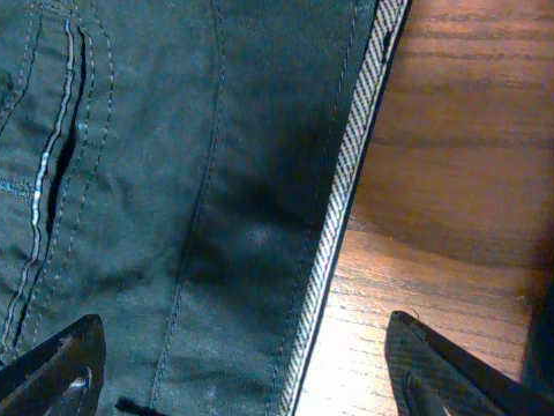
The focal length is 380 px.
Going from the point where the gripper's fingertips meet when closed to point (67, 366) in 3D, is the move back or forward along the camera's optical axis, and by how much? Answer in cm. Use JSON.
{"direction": "back", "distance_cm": 2.1}

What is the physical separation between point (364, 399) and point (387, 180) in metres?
0.078

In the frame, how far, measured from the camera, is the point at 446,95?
12.5 cm

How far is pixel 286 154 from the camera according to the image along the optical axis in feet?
0.436

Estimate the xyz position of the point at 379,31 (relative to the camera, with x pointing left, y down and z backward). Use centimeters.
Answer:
(-3.3, -5.8, -12.7)

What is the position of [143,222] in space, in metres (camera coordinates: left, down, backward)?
(0.050, 0.005, -0.137)

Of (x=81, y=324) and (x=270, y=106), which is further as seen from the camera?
(x=270, y=106)

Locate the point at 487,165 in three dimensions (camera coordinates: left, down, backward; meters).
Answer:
(-0.066, -0.013, -0.125)

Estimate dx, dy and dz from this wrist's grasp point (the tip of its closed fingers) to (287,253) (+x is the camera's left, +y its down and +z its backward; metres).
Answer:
(-0.013, -0.018, -0.041)

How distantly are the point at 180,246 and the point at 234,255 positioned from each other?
2.1 cm

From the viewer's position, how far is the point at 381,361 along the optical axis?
0.444 ft

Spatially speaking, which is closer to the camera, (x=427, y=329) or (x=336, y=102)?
(x=427, y=329)

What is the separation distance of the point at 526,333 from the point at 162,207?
130 millimetres

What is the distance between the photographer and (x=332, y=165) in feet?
0.435

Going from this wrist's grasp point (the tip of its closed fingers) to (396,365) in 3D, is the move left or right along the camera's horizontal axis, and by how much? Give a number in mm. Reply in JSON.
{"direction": "right", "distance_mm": 36}

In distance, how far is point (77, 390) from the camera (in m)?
0.079

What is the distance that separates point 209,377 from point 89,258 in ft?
0.210

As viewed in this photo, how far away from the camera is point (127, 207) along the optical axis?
5.38 inches

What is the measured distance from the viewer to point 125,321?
0.140 m

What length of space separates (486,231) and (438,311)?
3.0 cm

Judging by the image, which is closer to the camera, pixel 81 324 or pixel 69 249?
pixel 81 324

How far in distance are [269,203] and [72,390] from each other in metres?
0.082

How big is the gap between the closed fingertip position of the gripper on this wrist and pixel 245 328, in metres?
0.042

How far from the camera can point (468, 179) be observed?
0.413 feet

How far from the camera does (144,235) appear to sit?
0.452 ft
